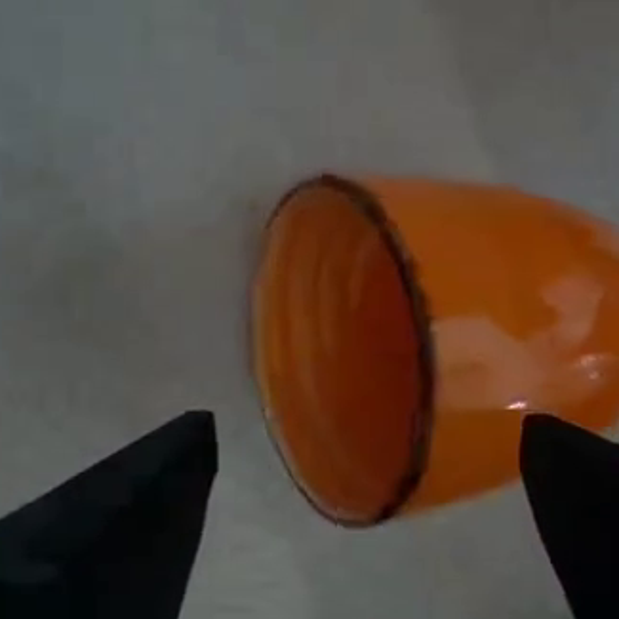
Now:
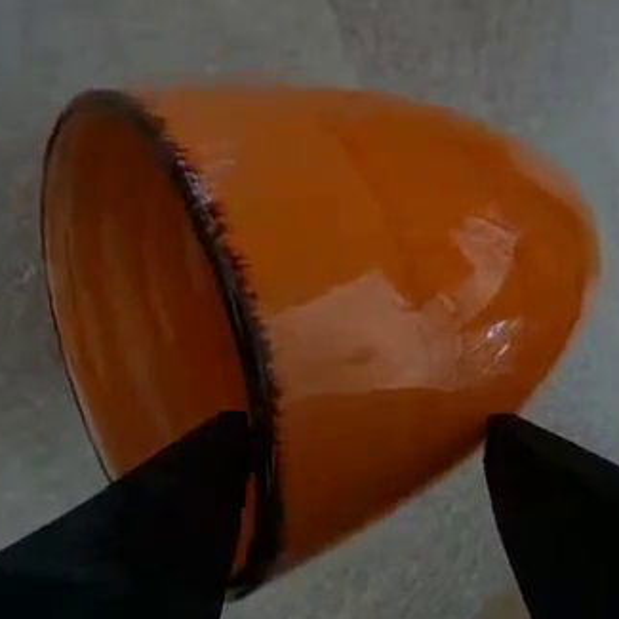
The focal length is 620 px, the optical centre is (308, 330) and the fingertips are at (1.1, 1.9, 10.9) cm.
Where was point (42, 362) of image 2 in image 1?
[234, 368]
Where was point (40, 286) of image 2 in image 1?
[244, 313]
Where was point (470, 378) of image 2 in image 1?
[565, 394]
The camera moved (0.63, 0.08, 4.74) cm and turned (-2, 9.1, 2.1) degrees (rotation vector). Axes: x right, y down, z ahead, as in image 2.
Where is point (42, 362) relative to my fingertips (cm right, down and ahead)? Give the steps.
Same point in image 1: (234, 368)
Lens distortion: small
Corrected for the turn = (234, 368) rotated by (2, -9.1, -2.1) degrees = (133, 352)
Disparity in x = 133 - 42 = 91 px
Pixels from centre = 133 - 308 = -175 px
Depth = (focal length × move right - pixels from centre × move ahead) / disparity = (620 × 0.63 - (-175) × 4.74) / 91 = (390.6 - (-829.5)) / 91 = 1220.1 / 91 = 13.4 cm
Right of the camera = (x - centre x) × depth / focal length = (42 - 308) × 13.4 / 620 = -5.7 cm
Down from the camera = (y - centre y) × depth / focal length = (362 - 330) × 13.4 / 620 = 0.7 cm
Offset = (right, down, depth) - fingertips = (-5.7, 0.7, 13.4) - (1.1, 1.9, 10.9) = (-6.8, -1.2, 2.5) cm
Between the fingers? no
